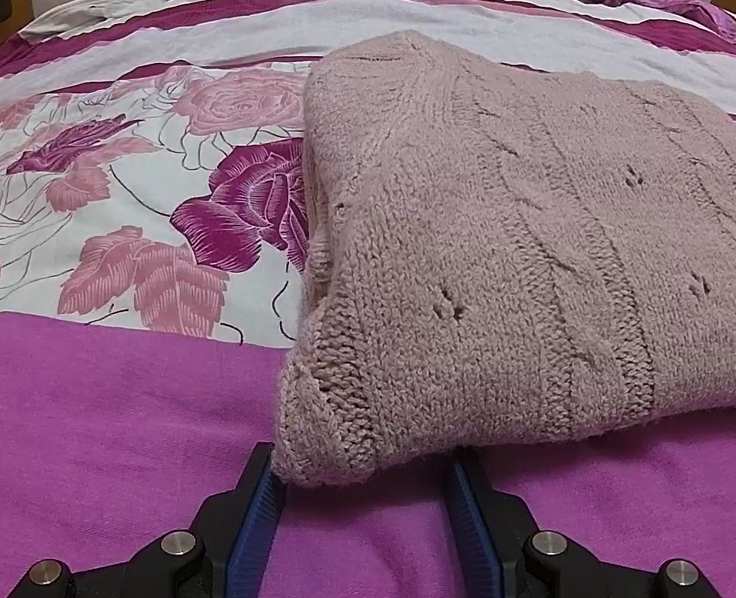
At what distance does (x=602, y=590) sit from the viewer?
0.058m

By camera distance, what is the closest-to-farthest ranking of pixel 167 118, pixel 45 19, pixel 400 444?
1. pixel 400 444
2. pixel 167 118
3. pixel 45 19

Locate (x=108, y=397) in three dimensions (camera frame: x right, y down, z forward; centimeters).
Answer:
(-7.2, 2.6, 11.1)

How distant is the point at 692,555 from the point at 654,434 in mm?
38

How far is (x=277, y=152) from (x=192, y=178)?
0.137 ft

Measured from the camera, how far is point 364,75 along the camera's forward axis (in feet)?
0.556

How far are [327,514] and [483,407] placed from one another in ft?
0.140

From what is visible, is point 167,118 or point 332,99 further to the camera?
point 167,118

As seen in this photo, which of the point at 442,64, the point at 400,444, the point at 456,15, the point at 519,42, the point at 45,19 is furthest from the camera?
the point at 45,19

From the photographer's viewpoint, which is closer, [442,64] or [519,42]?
[442,64]

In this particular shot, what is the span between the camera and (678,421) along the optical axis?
0.112 meters

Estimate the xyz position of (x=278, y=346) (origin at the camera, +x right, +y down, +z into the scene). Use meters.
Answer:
(-0.027, 0.014, 0.136)

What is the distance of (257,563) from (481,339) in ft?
0.218

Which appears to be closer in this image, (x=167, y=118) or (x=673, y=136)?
(x=673, y=136)

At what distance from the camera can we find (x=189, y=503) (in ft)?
0.308

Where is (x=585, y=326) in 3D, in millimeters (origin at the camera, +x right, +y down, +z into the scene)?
(52, 6, 101)

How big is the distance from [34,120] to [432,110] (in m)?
0.332

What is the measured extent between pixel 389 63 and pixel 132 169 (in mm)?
126

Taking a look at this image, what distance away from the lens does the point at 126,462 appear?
0.322 feet

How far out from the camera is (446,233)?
10.9 cm

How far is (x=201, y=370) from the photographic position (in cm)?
12.2

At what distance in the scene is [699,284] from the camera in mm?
106

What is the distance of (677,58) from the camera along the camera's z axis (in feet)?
1.390
